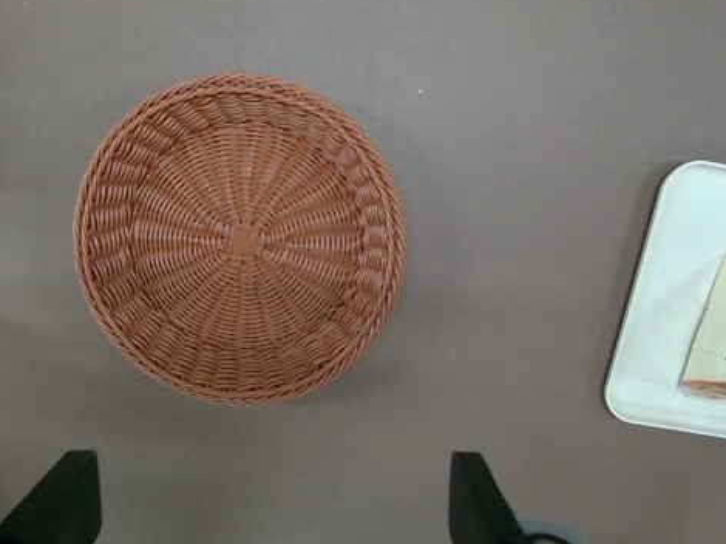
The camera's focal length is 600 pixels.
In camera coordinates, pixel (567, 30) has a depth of fifty-five centimetres.
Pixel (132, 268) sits fifty-six centimetres from the camera.
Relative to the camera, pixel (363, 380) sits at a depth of sixty-one centimetres.
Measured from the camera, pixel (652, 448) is sixty-four centimetres away.
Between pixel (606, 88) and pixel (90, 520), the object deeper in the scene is pixel (606, 88).
